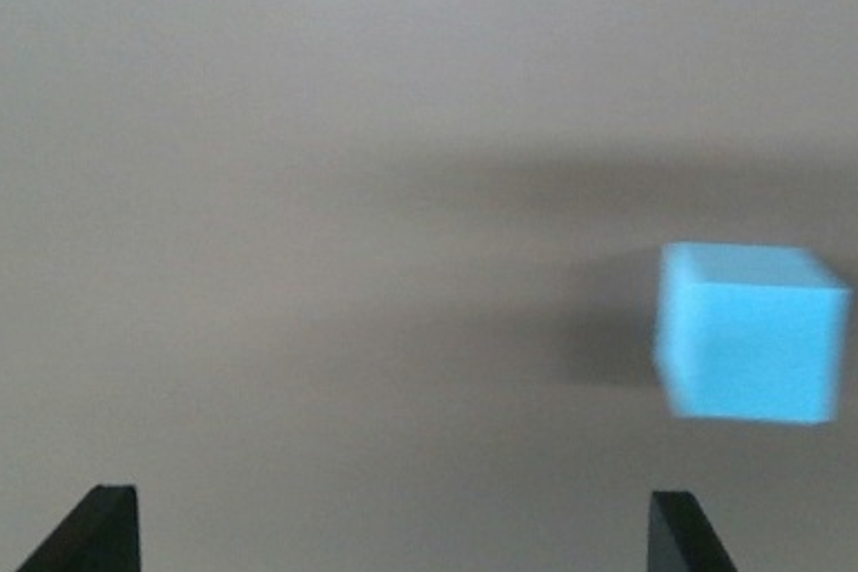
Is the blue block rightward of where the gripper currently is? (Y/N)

Y.

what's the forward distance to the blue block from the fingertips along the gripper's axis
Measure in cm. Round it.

19 centimeters.

